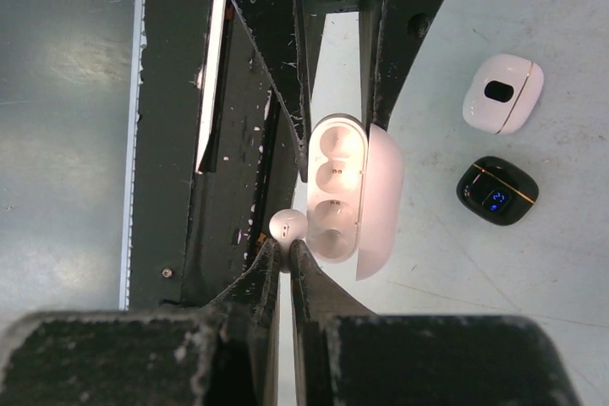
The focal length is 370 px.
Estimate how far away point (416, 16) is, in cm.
11.2
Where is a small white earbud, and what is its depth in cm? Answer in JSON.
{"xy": [288, 223], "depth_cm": 14.4}
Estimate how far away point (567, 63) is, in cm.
26.0
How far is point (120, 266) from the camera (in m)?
0.371
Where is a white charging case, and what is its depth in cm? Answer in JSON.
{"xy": [507, 86], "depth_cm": 25.0}
